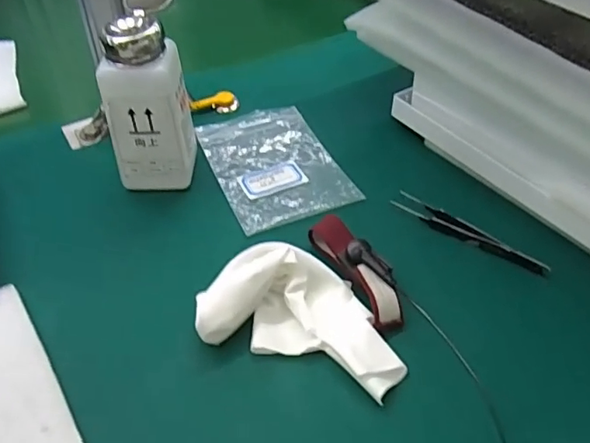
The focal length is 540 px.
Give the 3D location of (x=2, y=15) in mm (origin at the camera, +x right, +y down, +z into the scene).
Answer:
(-393, -276, 731)

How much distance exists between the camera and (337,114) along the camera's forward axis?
485mm

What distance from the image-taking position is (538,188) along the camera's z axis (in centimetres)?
38.4

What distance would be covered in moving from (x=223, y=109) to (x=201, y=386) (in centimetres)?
27.8

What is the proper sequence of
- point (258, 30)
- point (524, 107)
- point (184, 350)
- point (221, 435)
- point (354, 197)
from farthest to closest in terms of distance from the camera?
point (258, 30) → point (354, 197) → point (524, 107) → point (184, 350) → point (221, 435)

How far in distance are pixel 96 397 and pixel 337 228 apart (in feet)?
0.584

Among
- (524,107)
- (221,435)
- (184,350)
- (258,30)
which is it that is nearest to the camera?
(221,435)

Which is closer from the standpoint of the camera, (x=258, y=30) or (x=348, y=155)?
(x=348, y=155)

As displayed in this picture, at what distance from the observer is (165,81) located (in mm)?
358

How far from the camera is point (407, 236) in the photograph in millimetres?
386

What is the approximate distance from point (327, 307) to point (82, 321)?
0.488ft

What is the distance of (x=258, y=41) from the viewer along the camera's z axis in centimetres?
97.4

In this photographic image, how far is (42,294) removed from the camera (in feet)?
1.126

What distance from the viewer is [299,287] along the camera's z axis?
0.335 m

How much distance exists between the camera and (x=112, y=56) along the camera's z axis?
0.349 m

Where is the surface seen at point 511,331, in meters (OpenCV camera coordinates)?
(0.133, 0.068, 0.335)

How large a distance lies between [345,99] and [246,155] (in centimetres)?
11.6

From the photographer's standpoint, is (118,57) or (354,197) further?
(354,197)

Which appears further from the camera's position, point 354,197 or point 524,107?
point 354,197

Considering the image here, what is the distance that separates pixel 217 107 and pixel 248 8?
1.702ft

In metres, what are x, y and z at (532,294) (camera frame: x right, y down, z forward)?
(0.155, 0.047, 0.354)

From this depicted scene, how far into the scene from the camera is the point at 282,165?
1.452 feet

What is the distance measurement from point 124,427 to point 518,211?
11.98 inches
